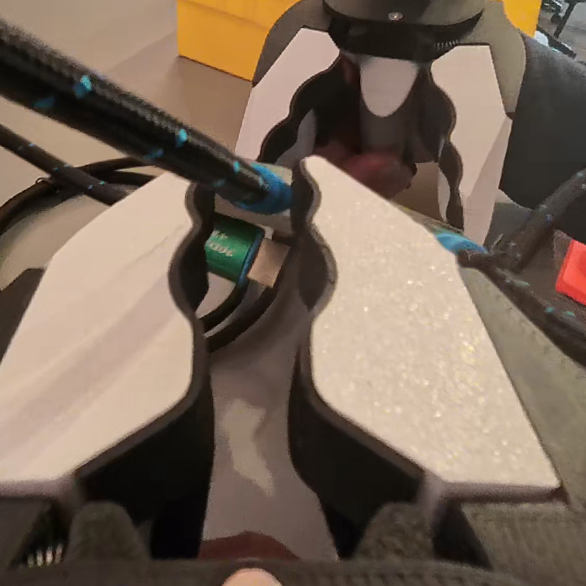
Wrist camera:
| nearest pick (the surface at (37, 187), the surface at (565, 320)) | The surface at (565, 320) |
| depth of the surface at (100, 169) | 318 mm |
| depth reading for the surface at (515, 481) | 68 mm |
